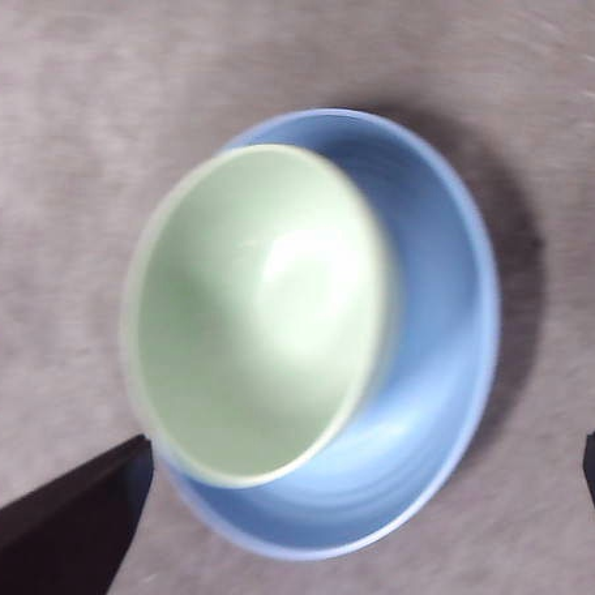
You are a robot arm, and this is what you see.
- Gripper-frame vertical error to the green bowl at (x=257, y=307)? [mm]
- Move 35 millimeters down.
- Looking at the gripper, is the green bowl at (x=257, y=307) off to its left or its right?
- I'm going with left.
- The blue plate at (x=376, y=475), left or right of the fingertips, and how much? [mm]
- My estimate is 3 millimeters to the right.
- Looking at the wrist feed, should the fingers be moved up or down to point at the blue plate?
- Go down to aim at the blue plate.
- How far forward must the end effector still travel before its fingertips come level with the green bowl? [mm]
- 178 millimeters or so.
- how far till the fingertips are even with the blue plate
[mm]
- 116 millimeters along the approach axis.
